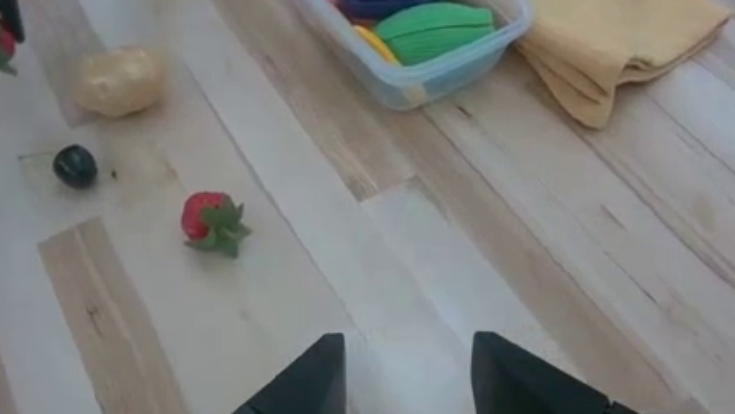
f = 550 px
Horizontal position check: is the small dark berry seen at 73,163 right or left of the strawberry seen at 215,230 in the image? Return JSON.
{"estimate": "left"}
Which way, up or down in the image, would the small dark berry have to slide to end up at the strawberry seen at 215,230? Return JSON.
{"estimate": "down"}
